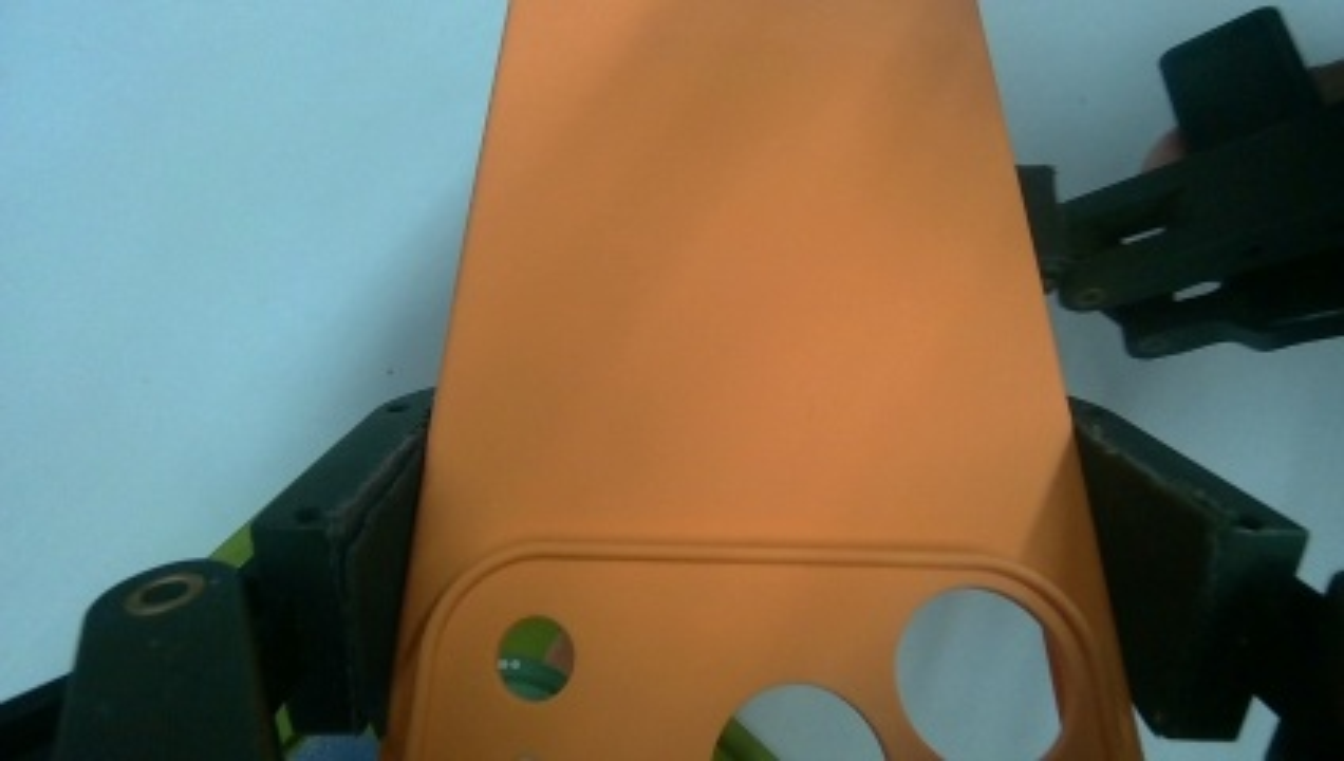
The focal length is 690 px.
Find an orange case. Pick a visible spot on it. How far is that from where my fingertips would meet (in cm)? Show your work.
Where the fingertips would meet: at (730, 426), depth ≈ 11.4 cm
Orange case: at (752, 445), depth ≈ 7.1 cm
Ahead = object depth − fingertip depth = 7.1 − 11.4 = -4.3 cm
Right of the fingertips ≈ -0.1 cm
Down from the fingertips ≈ -0.1 cm
Straight-line distance = √(ahead² + right² + down²) = √((-4.3)² + (-0.1)² + (-0.1)²) = 4.3 cm
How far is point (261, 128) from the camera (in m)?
0.201
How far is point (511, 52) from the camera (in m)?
0.090
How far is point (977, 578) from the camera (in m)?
0.067
